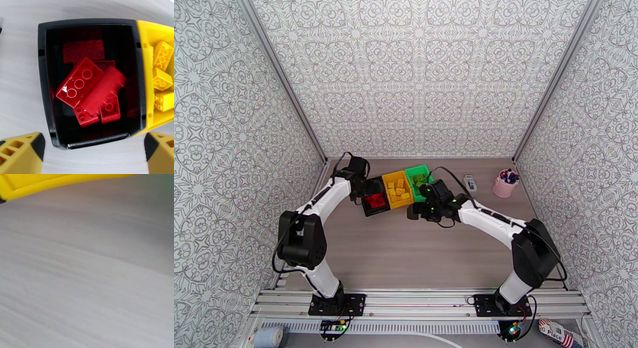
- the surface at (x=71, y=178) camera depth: 17 cm
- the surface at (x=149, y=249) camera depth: 18 cm
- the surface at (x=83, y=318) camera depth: 20 cm
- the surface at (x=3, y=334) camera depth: 24 cm
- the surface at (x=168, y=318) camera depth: 18 cm
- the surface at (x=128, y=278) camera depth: 19 cm
